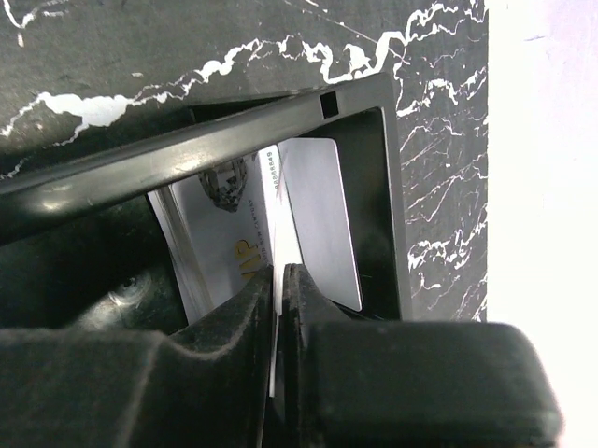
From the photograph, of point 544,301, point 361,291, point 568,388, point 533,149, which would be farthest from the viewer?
point 568,388

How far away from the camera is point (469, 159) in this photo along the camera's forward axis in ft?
1.180

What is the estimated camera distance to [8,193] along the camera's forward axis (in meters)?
0.061

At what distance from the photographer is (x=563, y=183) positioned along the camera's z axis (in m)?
0.381

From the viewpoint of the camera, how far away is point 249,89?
178 mm

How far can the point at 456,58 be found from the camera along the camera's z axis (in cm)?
30.9

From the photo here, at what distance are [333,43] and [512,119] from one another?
27.0cm

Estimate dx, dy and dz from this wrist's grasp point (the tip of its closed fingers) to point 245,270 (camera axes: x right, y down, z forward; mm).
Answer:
(-15, 1, 5)

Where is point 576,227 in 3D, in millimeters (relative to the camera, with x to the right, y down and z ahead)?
(299, 0, 391)

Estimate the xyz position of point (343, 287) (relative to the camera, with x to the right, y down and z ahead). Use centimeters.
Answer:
(2.1, 2.9, 17.9)

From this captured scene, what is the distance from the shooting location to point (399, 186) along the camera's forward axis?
142 millimetres

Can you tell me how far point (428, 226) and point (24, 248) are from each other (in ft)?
0.955

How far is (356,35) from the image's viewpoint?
0.221 m

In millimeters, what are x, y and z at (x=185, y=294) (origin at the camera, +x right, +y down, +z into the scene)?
(-51, 30, 164)

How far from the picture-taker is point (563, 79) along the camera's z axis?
343mm

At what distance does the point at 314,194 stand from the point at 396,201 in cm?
3.8

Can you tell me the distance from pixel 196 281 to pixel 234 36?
0.367ft

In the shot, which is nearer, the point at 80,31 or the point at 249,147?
the point at 249,147

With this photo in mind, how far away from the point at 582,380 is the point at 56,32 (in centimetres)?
62.0

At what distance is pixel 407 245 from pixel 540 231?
0.217 m

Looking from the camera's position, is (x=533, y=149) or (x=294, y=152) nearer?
(x=294, y=152)

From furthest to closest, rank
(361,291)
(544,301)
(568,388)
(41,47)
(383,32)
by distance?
1. (568,388)
2. (544,301)
3. (383,32)
4. (361,291)
5. (41,47)

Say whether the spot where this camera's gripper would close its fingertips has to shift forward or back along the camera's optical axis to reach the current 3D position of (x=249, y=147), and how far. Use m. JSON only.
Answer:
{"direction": "back", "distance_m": 0.058}

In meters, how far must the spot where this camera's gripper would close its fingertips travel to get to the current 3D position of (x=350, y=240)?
0.035

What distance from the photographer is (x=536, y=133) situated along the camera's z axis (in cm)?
37.8

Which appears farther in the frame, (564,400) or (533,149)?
(564,400)

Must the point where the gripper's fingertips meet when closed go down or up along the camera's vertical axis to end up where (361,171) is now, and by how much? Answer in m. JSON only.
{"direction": "up", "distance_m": 0.039}
